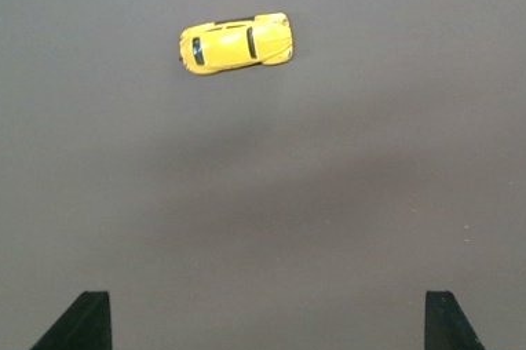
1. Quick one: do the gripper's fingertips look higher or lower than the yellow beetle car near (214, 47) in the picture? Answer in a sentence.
In the picture, the gripper's fingertips appear lower than the yellow beetle car near (214, 47).
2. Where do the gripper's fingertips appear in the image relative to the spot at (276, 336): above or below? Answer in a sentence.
In the image, the gripper's fingertips are above the spot at (276, 336).
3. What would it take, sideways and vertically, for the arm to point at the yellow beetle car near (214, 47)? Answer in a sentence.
Correction is 7 cm left and 8 cm up.
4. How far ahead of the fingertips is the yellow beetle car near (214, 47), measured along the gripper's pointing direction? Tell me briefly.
33 cm.
